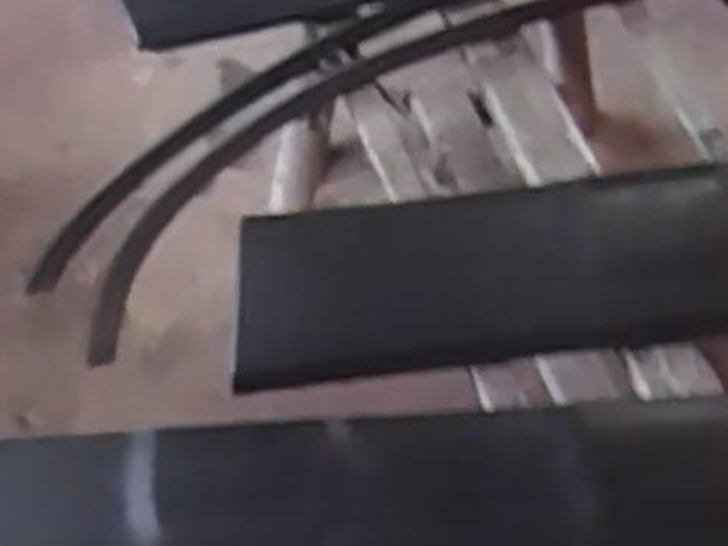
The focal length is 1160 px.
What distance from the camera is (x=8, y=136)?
1429 millimetres

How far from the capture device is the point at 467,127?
1.178 meters

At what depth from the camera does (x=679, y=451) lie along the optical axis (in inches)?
30.02

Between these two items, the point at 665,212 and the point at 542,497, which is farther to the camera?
the point at 665,212

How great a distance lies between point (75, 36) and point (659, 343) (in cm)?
95.7

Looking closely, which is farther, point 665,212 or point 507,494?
point 665,212

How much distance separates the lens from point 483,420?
2.520 ft

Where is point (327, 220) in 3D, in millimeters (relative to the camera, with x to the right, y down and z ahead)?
(-27, -38, 850)

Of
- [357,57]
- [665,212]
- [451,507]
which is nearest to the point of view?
[451,507]

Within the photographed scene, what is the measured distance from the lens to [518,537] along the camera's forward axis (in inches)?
28.92

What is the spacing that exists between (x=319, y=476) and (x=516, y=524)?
5.15 inches

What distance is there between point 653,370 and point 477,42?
317mm

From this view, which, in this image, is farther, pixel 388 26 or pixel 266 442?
pixel 388 26

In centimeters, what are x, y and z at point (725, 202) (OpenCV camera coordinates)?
(26.5, -5.2, 84.2)

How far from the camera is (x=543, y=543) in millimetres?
733

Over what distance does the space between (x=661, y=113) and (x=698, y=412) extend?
1.918 feet

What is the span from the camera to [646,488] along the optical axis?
755 millimetres

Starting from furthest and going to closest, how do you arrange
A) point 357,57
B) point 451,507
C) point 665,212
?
1. point 357,57
2. point 665,212
3. point 451,507

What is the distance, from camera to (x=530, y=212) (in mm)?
844

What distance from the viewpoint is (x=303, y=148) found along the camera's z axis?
3.927 feet

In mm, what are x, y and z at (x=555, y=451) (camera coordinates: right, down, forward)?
(126, 117, 754)

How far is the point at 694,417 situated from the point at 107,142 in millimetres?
853

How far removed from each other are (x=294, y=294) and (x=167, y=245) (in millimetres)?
538
